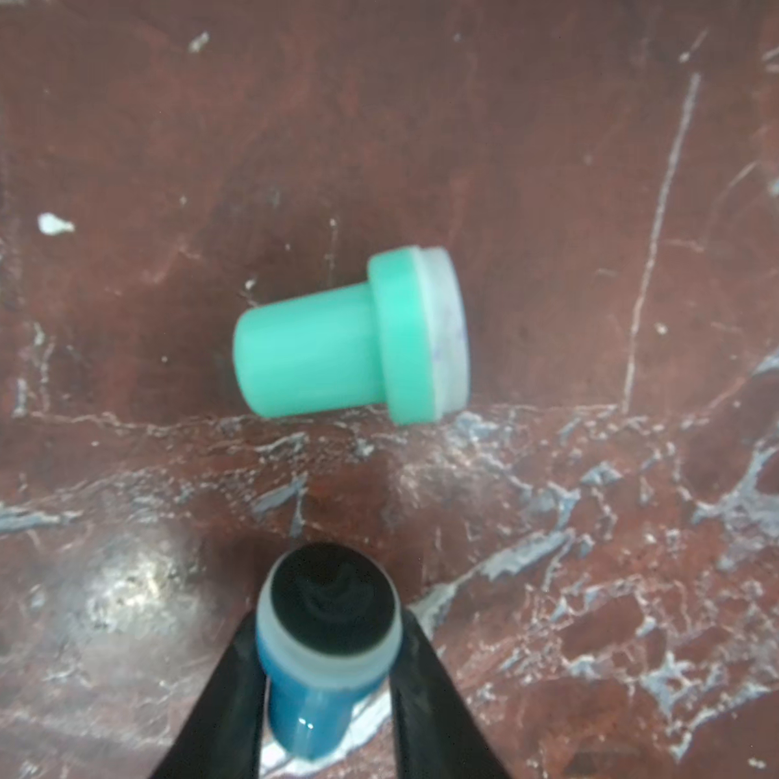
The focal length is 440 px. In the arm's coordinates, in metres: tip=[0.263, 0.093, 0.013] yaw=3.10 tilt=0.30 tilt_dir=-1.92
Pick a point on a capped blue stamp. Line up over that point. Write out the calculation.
Capped blue stamp: pixel (314, 715)
Where the gripper would land: (329, 632)
Offset right in the picture ≈ -0.004 m
Offset up in the picture ≈ 0.001 m
Picture right, in the arm's axes = (cos(yaw), sin(yaw)) = (cos(3.10), sin(3.10)) = (-0.999, 0.042)
Picture up, in the arm's axes = (-sin(yaw), cos(yaw)) = (-0.042, -0.999)
Move = offset right × picture right + offset up × picture up = -0.004 × (-0.999, 0.042) + 0.001 × (-0.042, -0.999) = (0.004, -0.001) m
New position = tip + move = (0.263, 0.093) + (0.004, -0.001) = (0.267, 0.092) m
Distance to move = √(0.004² + (-0.001)²) = 0.004 m
Lined up before the move (within 0.02 m)? 0.004 < 0.02, so yes
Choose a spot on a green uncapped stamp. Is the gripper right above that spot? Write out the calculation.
Green uncapped stamp: pixel (348, 337)
Where the gripper would land: (329, 632)
Offset right in the picture ≈ 0.001 m
Offset up in the picture ≈ 0.061 m
Picture right, in the arm's axes = (cos(yaw), sin(yaw)) = (cos(3.10), sin(3.10)) = (-0.999, 0.042)
Picture up, in the arm's axes = (-sin(yaw), cos(yaw)) = (-0.042, -0.999)
Move = offset right × picture right + offset up × picture up = 0.001 × (-0.999, 0.042) + 0.061 × (-0.042, -0.999) = (-0.004, -0.061) m
New position = tip + move = (0.263, 0.093) + (-0.004, -0.061) = (0.259, 0.032) m
Distance to move = √((-0.004)² + (-0.061)²) = 0.061 m
Lined up (within 0.02 m)? 0.061 ≥ 0.02, so no
